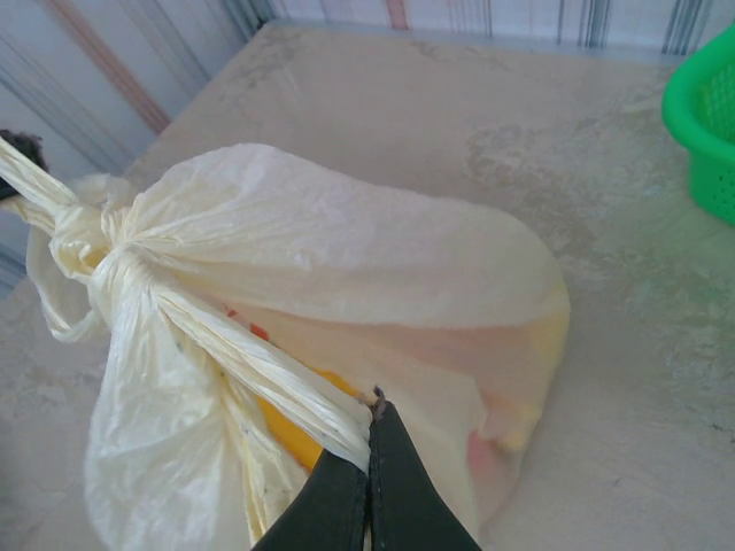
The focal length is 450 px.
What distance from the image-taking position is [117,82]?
0.665m

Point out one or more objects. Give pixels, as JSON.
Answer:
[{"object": "knot", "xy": [97, 248]}]

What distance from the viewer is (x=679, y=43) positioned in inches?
18.27

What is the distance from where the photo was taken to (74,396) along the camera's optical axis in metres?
0.460

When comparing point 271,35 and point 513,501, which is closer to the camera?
point 513,501

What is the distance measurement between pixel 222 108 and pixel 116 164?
8.01 inches

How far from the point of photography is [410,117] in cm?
52.0

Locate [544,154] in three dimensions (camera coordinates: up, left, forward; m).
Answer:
(0.114, -0.174, 0.435)

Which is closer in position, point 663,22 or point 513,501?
point 513,501

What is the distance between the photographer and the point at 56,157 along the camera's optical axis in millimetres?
638

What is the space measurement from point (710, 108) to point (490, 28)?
0.321 m

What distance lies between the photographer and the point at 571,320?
346mm

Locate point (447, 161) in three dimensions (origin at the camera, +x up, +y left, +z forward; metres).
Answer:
(0.115, -0.086, 0.468)

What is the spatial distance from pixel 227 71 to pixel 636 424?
70.1 cm

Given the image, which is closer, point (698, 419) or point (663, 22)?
point (698, 419)

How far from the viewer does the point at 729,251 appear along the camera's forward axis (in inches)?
13.23

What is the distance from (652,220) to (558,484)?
224 mm

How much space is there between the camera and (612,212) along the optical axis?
0.382m
